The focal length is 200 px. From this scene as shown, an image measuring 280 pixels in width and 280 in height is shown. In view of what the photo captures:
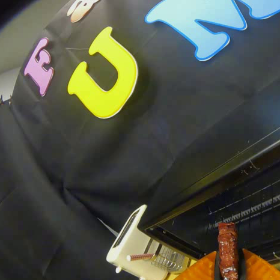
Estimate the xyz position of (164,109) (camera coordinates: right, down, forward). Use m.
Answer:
(0.067, -0.097, 0.551)

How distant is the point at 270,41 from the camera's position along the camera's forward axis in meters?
0.331

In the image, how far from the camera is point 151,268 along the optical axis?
15.34 inches

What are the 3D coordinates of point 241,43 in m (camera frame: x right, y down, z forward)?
(0.206, -0.279, 0.375)

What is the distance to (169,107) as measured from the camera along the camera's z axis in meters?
0.541

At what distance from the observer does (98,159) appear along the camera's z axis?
767 mm

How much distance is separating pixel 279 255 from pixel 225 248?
136mm

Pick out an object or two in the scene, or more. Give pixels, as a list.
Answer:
- oven (273, 179)

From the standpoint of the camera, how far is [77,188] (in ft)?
2.884

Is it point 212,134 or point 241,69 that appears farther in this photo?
point 241,69

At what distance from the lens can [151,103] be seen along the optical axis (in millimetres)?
569

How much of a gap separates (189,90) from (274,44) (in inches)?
10.01

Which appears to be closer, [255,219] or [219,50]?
[255,219]

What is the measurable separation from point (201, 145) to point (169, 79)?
0.284m

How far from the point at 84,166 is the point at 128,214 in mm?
307

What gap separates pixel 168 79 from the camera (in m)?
0.516

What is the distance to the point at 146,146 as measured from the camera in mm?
630

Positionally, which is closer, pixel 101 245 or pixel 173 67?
pixel 173 67
